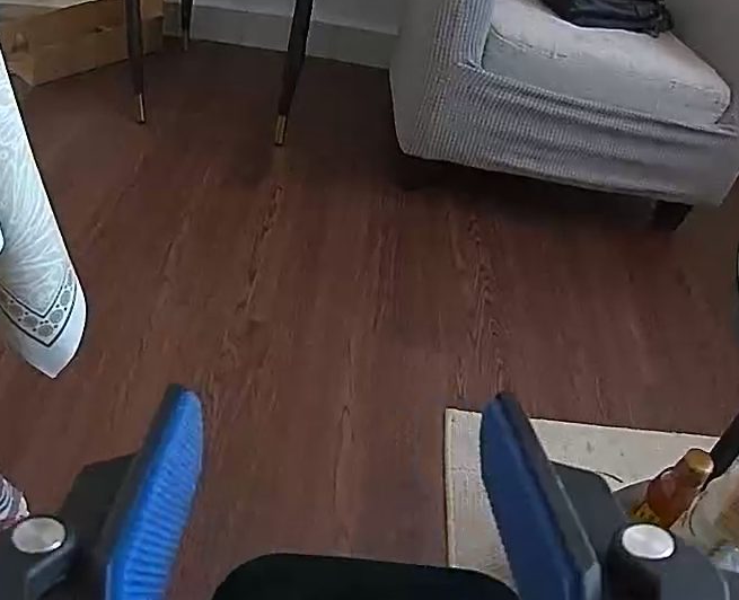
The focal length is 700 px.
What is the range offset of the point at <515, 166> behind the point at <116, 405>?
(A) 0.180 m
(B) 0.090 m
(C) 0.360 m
(C)
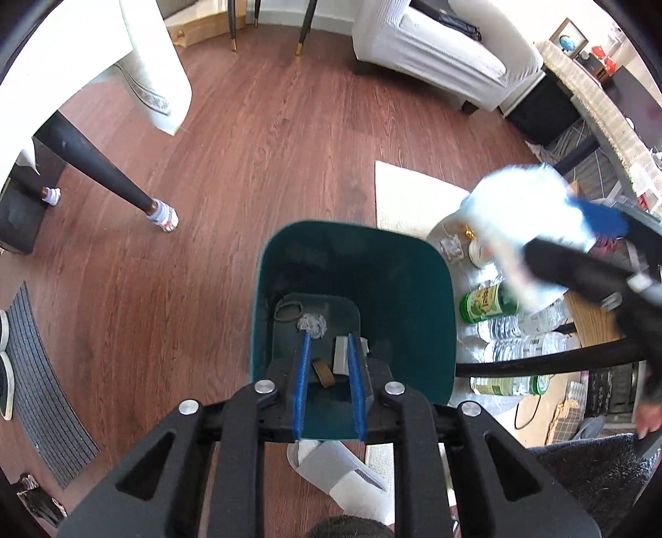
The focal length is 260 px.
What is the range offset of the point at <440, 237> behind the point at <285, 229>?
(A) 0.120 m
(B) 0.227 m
(B)
